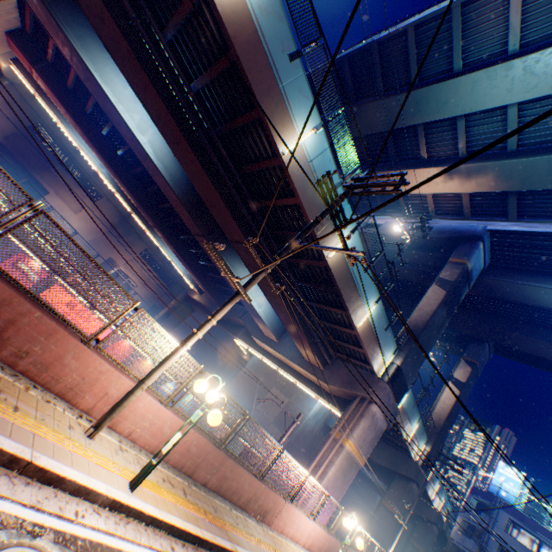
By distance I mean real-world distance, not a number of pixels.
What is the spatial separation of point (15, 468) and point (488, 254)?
31.4m

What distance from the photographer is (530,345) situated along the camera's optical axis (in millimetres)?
26594

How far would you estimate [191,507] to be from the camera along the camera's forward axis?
6.41 m

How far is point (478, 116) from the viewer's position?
17906 mm

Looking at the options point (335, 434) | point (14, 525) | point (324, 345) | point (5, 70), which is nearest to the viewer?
point (14, 525)

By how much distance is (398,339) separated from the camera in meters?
18.6

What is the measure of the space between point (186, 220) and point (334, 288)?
1115 cm

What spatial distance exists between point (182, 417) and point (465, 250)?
25.1m

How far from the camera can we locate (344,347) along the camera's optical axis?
63.3 ft

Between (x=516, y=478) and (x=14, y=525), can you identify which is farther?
(x=516, y=478)

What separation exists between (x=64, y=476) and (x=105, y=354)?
2.27m

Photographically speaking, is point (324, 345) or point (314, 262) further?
point (324, 345)

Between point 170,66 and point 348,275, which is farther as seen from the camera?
point 348,275

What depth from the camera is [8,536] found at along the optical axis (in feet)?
9.71

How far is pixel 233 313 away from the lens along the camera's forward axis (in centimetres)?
3059

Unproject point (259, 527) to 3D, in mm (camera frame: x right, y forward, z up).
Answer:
(-568, 9320, -8490)

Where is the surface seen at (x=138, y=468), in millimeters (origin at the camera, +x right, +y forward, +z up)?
(-2915, 5848, -4084)

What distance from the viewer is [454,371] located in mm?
29938

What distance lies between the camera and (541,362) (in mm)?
29281

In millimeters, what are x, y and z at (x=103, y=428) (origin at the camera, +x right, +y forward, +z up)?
(-3378, 5418, -2988)

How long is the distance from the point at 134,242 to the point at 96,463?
1817 inches

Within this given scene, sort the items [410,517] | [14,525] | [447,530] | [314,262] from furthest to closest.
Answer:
1. [447,530]
2. [410,517]
3. [314,262]
4. [14,525]

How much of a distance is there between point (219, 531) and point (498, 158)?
23781mm
